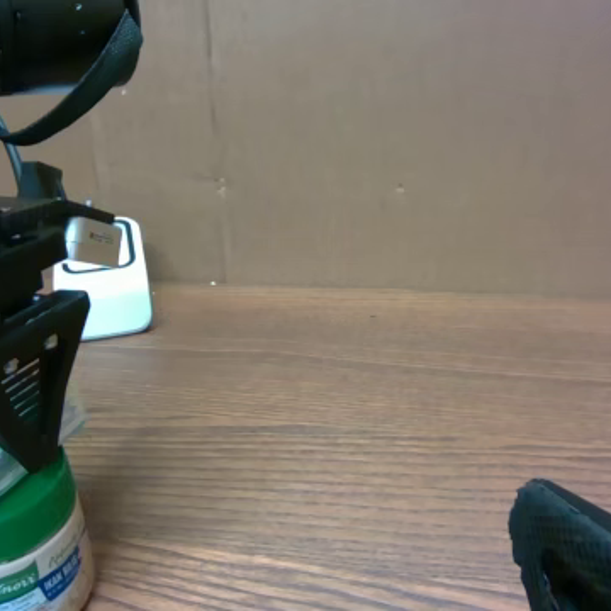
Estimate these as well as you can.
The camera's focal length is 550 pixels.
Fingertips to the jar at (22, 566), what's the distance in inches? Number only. 7.7
